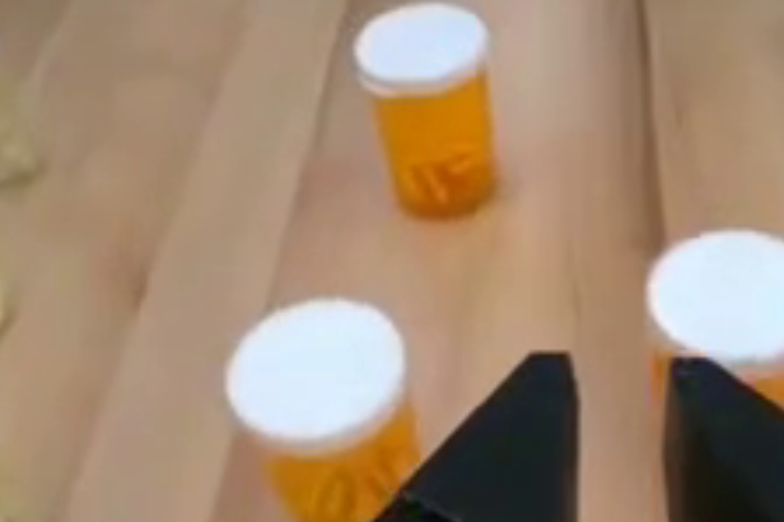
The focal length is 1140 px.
**Question:** Could you tell me whether the small white cap @ (316,366) would fit into a gap 7 centimetres wide?
**Answer:** yep

